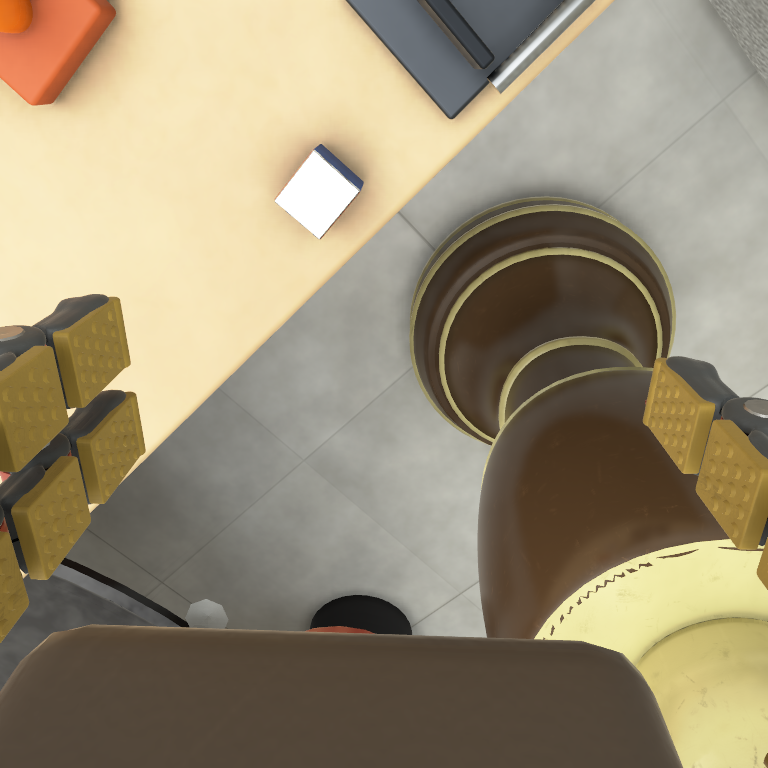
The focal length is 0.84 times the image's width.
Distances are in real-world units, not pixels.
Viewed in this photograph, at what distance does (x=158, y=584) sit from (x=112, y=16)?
5.402 feet

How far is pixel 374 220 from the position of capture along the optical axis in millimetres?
589

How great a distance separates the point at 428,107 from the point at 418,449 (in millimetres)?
1150

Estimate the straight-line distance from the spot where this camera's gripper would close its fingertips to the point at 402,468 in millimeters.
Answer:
1499

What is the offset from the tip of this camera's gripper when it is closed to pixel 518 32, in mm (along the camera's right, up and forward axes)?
(103, 273, 338)

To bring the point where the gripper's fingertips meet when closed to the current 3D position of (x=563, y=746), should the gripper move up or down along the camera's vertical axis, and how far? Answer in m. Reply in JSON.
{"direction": "down", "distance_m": 0.016}

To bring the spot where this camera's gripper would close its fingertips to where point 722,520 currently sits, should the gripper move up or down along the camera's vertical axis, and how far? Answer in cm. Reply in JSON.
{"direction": "down", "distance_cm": 2.8}

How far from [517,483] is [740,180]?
1006mm

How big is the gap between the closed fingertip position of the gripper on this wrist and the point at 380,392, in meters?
1.391

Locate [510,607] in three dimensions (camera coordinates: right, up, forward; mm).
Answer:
(117, -207, 605)

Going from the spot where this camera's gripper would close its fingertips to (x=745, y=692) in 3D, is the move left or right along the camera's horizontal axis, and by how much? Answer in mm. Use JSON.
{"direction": "right", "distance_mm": 259}

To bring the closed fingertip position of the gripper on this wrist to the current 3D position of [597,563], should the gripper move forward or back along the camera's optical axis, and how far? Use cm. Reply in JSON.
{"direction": "forward", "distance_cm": 36.3}

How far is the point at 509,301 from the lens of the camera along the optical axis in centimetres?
117.8

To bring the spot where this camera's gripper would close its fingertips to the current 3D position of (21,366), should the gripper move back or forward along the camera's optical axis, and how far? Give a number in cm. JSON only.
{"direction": "back", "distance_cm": 4.7}

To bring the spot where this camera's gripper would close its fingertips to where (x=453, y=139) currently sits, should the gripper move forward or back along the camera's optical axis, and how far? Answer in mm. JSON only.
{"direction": "forward", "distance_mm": 387}

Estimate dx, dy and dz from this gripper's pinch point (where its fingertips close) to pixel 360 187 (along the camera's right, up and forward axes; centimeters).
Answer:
(-2.1, 16.3, 37.4)

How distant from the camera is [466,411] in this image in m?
1.325

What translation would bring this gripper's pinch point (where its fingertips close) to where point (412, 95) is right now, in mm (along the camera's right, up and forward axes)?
(22, 239, 374)

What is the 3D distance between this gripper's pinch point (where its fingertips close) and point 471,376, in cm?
109.0

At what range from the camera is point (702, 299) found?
4.688ft
